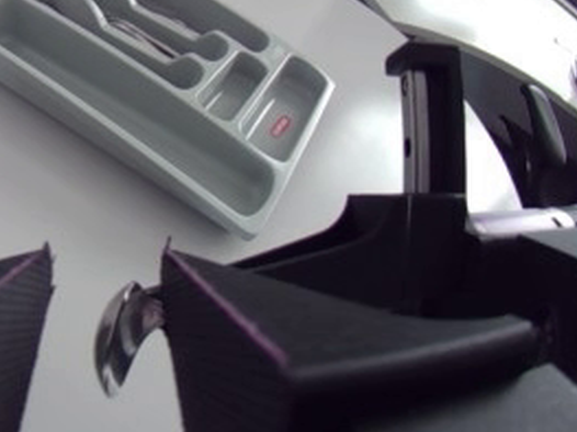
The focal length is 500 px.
the drawer organizer seen at (95, 126) depth	15.4 in.
the small red label seen at (279, 126) depth	21.7 in.
pixel (71, 145) depth	16.5 in.
